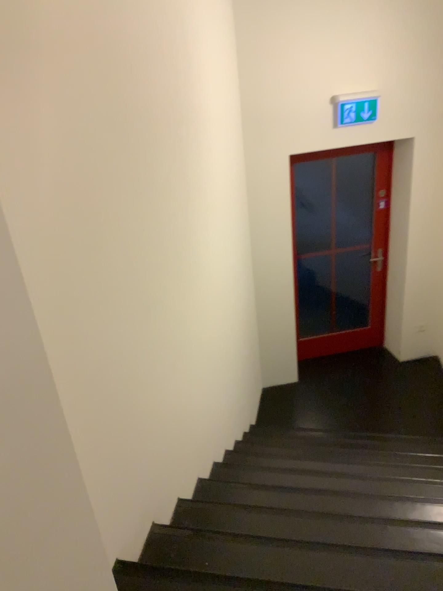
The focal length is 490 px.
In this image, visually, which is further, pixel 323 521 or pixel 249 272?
pixel 249 272

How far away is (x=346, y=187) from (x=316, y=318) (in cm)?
131

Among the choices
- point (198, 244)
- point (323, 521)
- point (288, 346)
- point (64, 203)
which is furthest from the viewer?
point (288, 346)

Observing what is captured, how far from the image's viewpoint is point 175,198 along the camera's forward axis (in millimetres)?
2080

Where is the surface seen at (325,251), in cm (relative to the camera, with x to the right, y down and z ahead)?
(99, -35, 466)

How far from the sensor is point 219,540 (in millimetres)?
1710

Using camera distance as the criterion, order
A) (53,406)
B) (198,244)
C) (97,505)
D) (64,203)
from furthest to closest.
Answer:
(198,244) > (97,505) > (64,203) > (53,406)

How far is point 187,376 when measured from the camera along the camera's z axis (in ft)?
7.46

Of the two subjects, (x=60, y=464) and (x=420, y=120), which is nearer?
(x=60, y=464)

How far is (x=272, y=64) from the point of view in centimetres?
351

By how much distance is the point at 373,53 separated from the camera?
11.8ft

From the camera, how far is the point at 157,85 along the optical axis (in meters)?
1.88

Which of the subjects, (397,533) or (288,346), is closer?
(397,533)

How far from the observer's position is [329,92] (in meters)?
3.65

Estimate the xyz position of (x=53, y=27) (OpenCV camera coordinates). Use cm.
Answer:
(-39, -61, 116)

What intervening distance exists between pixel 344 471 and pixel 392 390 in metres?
1.97

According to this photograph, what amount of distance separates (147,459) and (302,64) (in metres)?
2.97

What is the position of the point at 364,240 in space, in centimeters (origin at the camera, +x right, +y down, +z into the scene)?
(136, -46, 464)

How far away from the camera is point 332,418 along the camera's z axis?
13.3 ft

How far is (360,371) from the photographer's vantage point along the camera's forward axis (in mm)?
4711

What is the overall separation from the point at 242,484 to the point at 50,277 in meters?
1.59

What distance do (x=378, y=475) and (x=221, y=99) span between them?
2390mm

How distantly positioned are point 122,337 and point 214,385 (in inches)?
54.4
